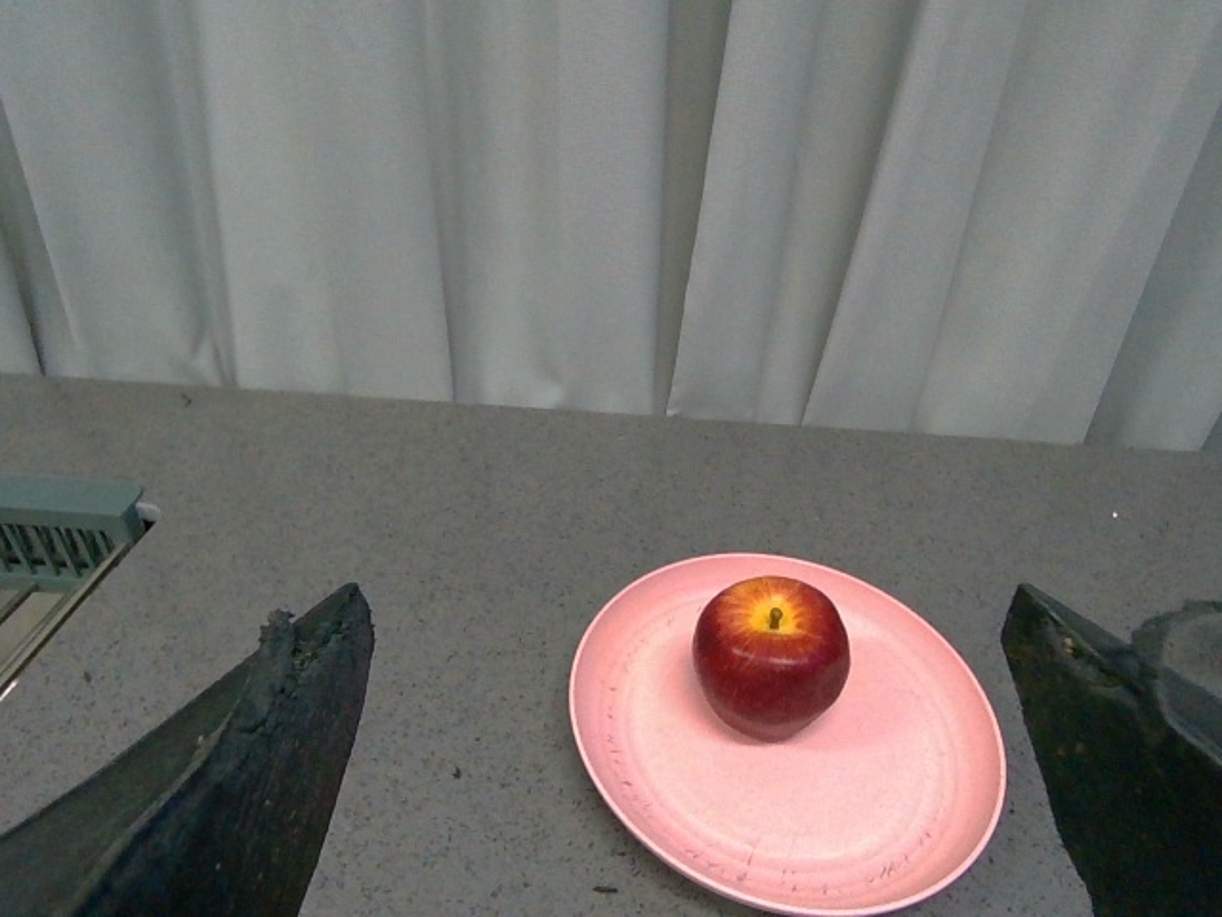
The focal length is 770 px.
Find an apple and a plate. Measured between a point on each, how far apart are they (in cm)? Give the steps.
Apple: pixel (770, 640), depth ≈ 37.5 cm
Plate: pixel (863, 812), depth ≈ 37.4 cm
Difference across the image ≈ 9.7 cm
Depth difference = 37.5 - 37.4 = 0.1 cm
Total distance = √(difference across the image² + depth difference²) = √(9.7² + 0.1²) = 9.7 cm
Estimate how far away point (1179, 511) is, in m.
0.63
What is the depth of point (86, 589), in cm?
49.1
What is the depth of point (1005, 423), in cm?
70.2
